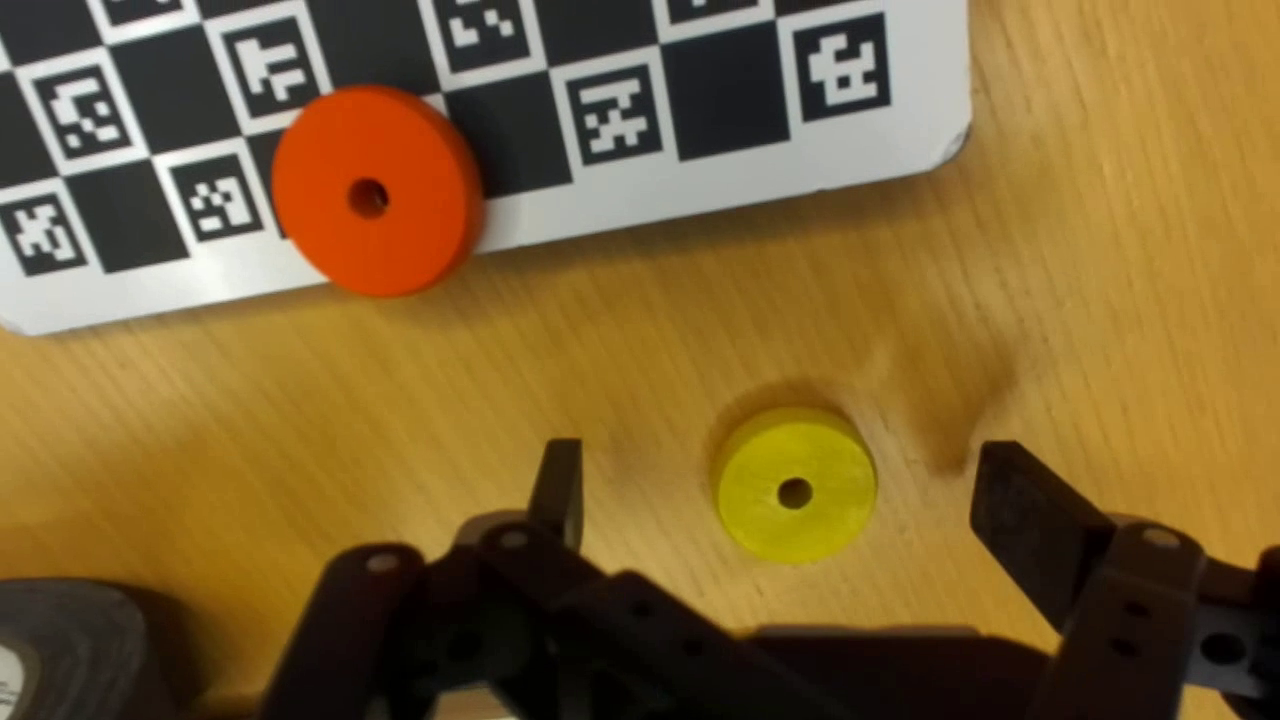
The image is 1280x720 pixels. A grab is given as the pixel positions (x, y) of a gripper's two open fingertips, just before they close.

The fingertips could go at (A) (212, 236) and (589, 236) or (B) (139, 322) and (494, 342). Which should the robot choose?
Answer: A

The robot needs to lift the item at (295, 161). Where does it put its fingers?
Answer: [[326, 23], [447, 338]]

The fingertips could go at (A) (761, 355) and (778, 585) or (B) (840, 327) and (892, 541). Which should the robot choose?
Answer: A

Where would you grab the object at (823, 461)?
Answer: [[671, 511], [914, 435]]

